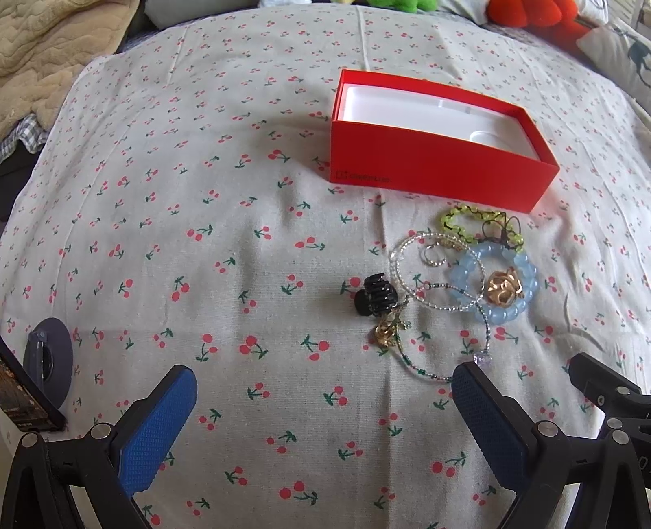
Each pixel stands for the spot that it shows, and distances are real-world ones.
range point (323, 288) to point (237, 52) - 40.4cm
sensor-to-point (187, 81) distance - 33.1cm
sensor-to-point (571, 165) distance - 24.5cm
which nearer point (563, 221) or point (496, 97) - Point (563, 221)
